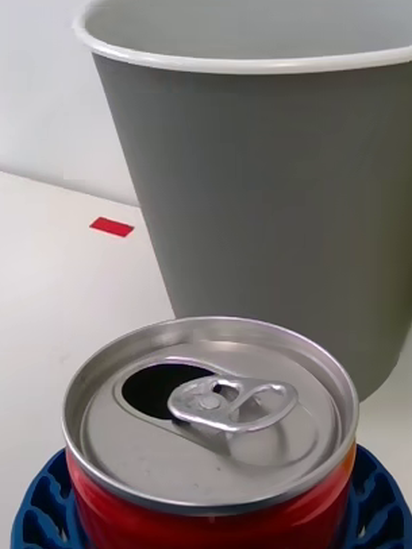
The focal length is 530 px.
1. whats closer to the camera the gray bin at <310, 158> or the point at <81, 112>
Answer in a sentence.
That's the gray bin at <310, 158>.
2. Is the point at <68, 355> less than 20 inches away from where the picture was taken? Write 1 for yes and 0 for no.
1
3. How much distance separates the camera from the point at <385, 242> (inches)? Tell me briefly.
Maybe 9.5 inches.
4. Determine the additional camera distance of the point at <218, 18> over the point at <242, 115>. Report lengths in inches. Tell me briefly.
by 5.4 inches
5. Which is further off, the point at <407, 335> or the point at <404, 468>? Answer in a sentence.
That would be the point at <407, 335>.
